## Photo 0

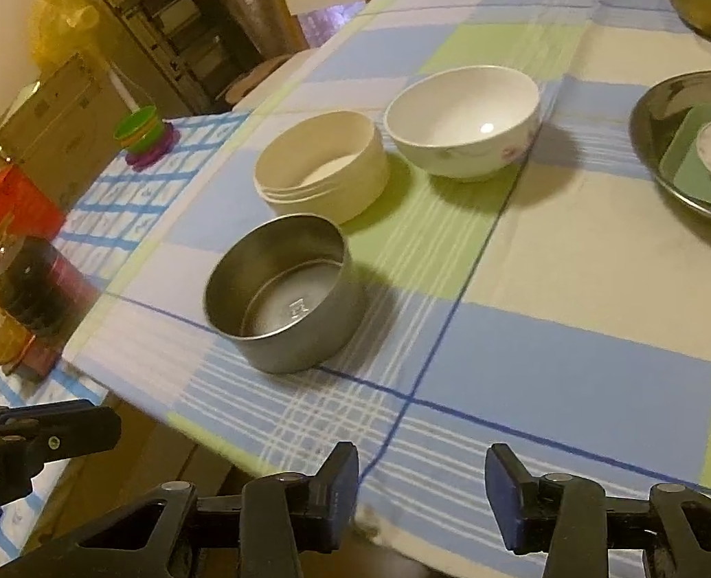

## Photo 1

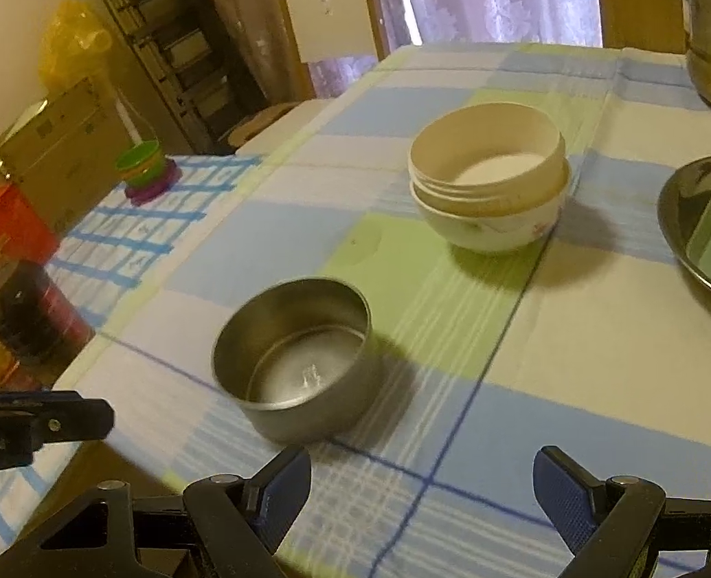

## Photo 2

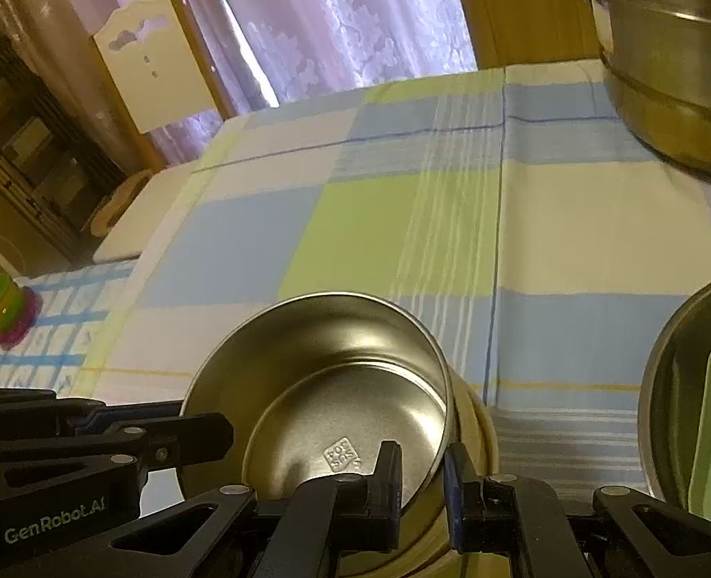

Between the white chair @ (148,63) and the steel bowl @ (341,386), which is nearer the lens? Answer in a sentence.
Comparing how far the steel bowl @ (341,386) and the white chair @ (148,63) are from the camera, the nearer is the steel bowl.
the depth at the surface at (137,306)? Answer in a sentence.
By my estimate, the surface at (137,306) is 495 mm from the camera.
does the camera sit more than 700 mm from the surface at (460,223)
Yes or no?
no
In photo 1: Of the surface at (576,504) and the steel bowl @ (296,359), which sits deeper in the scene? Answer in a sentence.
Seen from the camera, of the surface at (576,504) and the steel bowl @ (296,359) the further one is the steel bowl @ (296,359).
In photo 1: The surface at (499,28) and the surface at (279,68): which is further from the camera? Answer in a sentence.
Between the surface at (499,28) and the surface at (279,68), the object deeper in the scene is the surface at (279,68).
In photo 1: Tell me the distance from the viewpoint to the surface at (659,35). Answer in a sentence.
The z-distance from the camera to the surface at (659,35) is 617 mm.
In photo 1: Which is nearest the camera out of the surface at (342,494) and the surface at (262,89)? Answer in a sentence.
From the camera's viewpoint, the closer of the surface at (342,494) and the surface at (262,89) is the surface at (342,494).
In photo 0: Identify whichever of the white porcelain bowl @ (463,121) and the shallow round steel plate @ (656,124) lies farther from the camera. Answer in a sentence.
Of the white porcelain bowl @ (463,121) and the shallow round steel plate @ (656,124), the camera is farther from the white porcelain bowl.
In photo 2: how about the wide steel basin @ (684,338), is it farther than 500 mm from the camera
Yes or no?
no
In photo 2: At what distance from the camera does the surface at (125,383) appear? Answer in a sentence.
Measured from the camera, the surface at (125,383) is 427 mm away.
